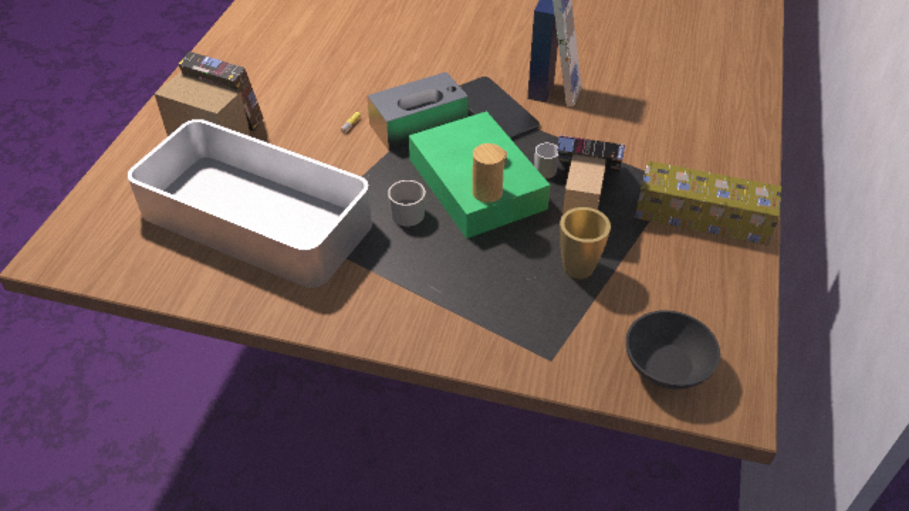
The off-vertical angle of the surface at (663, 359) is 90°.
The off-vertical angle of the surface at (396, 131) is 0°.
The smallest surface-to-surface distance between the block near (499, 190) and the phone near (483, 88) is 1 centimeter.
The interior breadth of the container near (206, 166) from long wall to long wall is 14 centimeters.
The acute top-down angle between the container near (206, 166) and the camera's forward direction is 63°.
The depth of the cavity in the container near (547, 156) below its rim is 3 centimeters.
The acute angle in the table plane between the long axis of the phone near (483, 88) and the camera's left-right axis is 57°.
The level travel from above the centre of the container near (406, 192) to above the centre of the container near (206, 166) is 21 centimeters.
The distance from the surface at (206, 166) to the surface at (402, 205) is 31 centimeters.
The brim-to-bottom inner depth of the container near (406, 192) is 3 centimeters.
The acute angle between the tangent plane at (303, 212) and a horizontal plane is 0°.
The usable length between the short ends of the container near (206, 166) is 29 centimeters.
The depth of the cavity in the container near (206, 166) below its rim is 7 centimeters.
